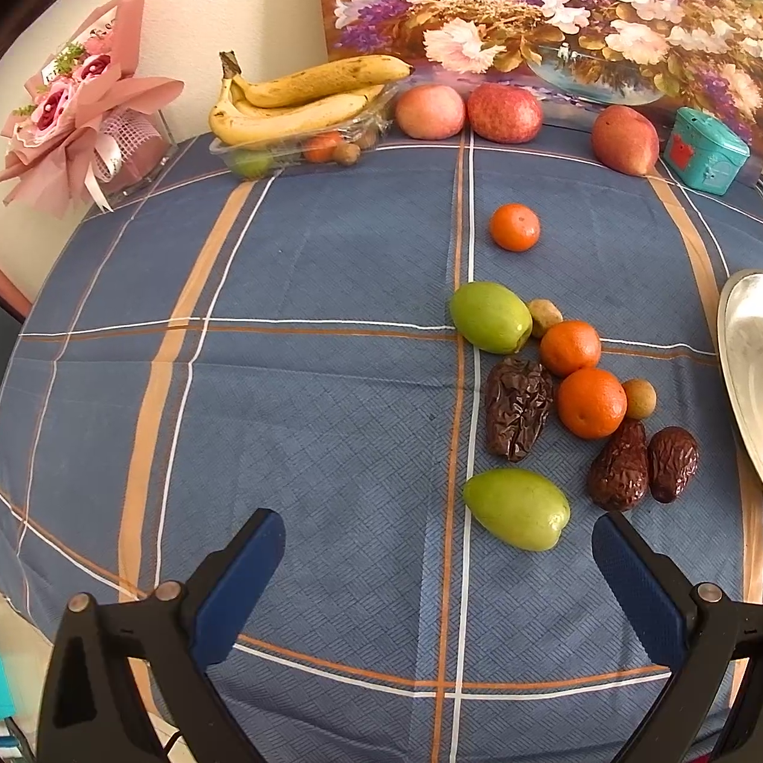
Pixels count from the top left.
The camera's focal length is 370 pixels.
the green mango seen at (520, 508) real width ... 3 centimetres.
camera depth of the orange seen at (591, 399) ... 18 centimetres.
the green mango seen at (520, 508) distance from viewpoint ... 16 centimetres.
